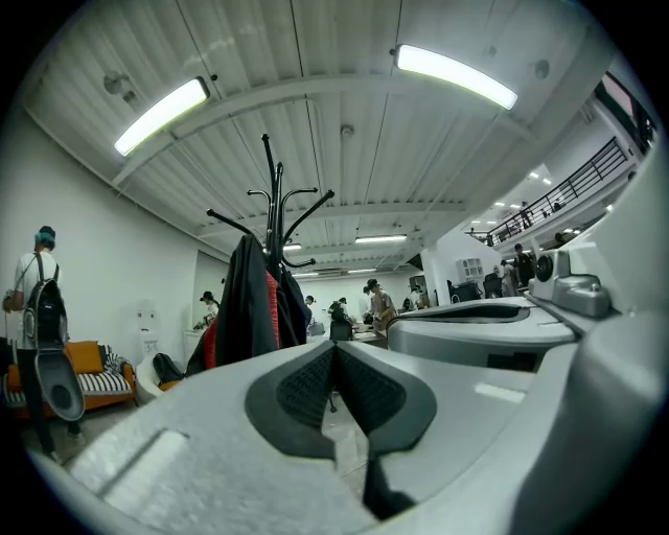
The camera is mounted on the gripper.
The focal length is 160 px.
What is the depth value of the rack at x=273, y=199? (in m) No need to be exact. Tell me briefly.
About 0.5m from the camera.
Report the depth value at pixel x=461, y=245. (in m) No need to be exact. Tell me briefly.
The depth is 4.5m.
How far does pixel x=404, y=191 lie from the point of view of this shot? (in m) No need to be exact. Tell me briefly.
About 2.4m from the camera.
When you look at this picture and think about how far things are from the camera, which would you say is nearer, pixel x=353, y=137 or pixel x=320, y=249? Tell me briefly.
pixel x=353, y=137
Which object lies further away from the lens, pixel x=297, y=259 or pixel x=306, y=317? Tell me briefly.
Pixel x=297, y=259, it's more distant.
Between pixel x=353, y=137 and the rack at x=273, y=199, how far is it? (in m) No need to be exact. Tell me briefly.
approx 1.6m
